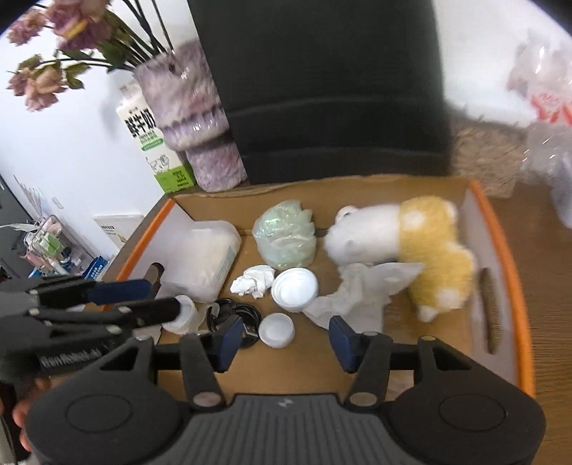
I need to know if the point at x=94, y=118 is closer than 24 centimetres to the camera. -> no
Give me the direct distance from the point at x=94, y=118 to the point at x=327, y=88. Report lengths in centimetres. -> 63.8 centimetres
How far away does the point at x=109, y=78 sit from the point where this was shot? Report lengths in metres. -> 0.381 metres
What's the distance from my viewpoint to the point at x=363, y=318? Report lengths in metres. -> 0.199 metres
